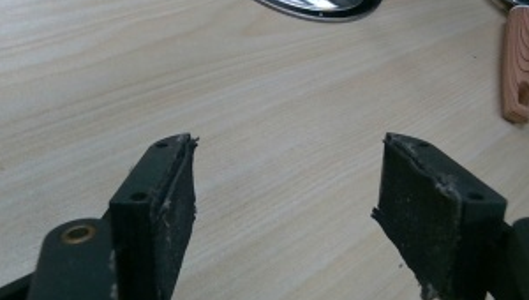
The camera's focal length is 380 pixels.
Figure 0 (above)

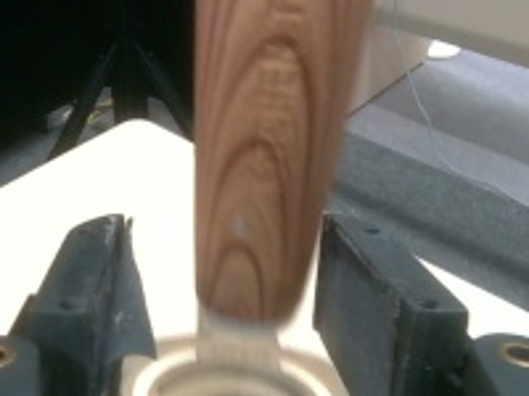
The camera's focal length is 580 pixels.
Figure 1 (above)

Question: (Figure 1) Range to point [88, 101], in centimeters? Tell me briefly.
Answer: The range from the camera to point [88, 101] is 152.4 cm.

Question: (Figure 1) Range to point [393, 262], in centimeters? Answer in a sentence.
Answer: The estimated depth of point [393, 262] from the camera is 8.7 cm.

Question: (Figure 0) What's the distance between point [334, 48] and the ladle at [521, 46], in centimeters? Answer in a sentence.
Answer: The direct distance between point [334, 48] and the ladle at [521, 46] works out to 16.3 cm.

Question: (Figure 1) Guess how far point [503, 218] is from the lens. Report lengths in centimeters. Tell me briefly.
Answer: The depth at point [503, 218] is 166.0 cm.

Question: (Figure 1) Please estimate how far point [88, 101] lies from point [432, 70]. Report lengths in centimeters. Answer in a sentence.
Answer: The direct distance between point [88, 101] and point [432, 70] works out to 135.8 cm.

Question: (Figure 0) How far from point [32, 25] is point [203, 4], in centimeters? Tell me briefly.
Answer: The estimated distance from point [32, 25] to point [203, 4] is 9.5 cm.

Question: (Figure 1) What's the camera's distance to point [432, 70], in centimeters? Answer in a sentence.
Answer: Seen from the camera, point [432, 70] lies at a depth of 230.0 cm.

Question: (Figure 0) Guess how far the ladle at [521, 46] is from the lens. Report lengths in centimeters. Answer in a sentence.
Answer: Seen from the camera, the ladle at [521, 46] lies at a depth of 29.6 cm.

